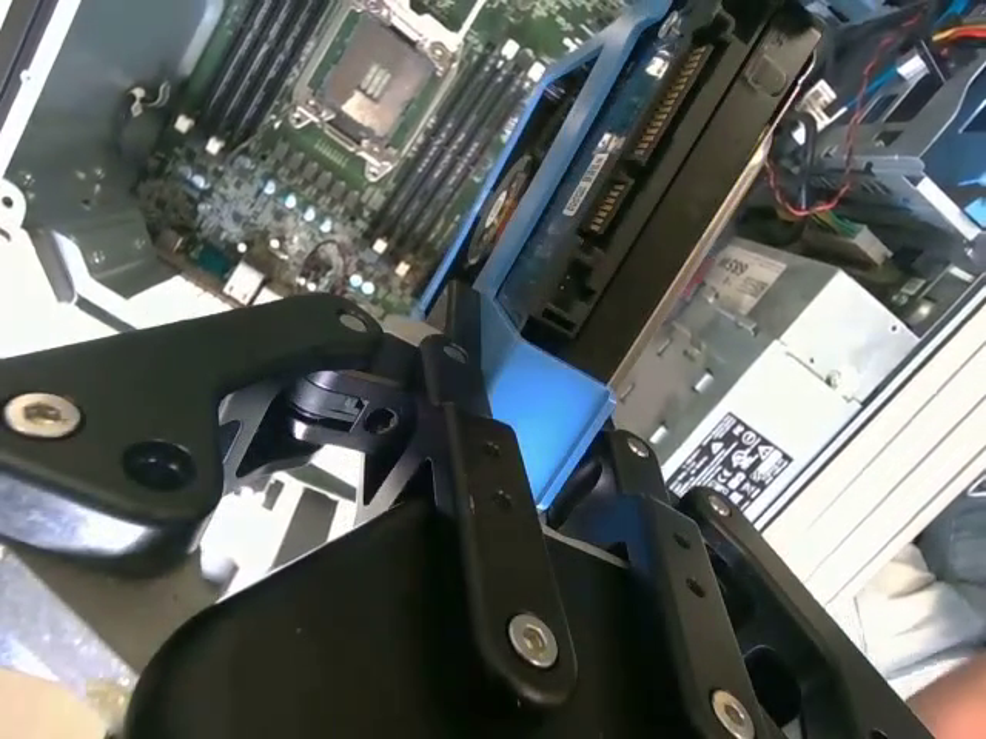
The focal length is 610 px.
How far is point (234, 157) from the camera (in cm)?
38.8
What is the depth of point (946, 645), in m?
0.821
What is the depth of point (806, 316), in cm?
29.6
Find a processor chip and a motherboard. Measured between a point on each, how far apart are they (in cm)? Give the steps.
Processor chip: at (378, 76), depth ≈ 37.7 cm
Motherboard: at (330, 145), depth ≈ 39.0 cm
Difference across the image ≈ 5.1 cm
Depth difference = 39.0 − 37.7 = 1.3 cm
Total distance = √(difference across the image² + depth difference²) = √(5.1² + 1.3²) = 5.3 cm
